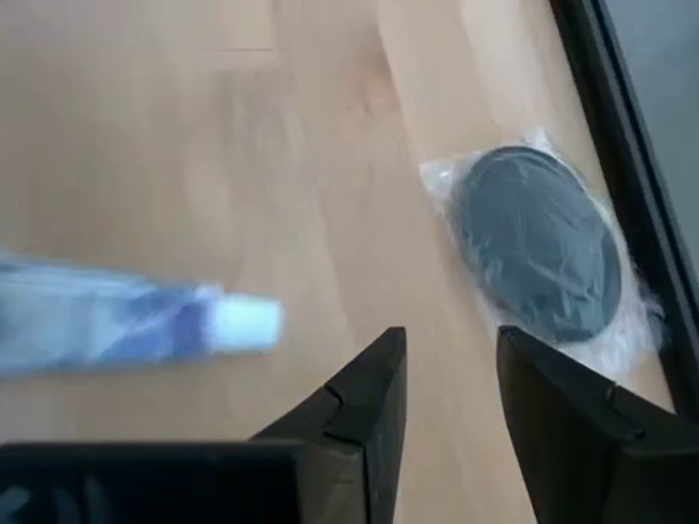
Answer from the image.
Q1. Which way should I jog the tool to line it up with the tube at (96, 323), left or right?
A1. Left

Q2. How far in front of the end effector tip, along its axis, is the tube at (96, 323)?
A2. 24 millimetres

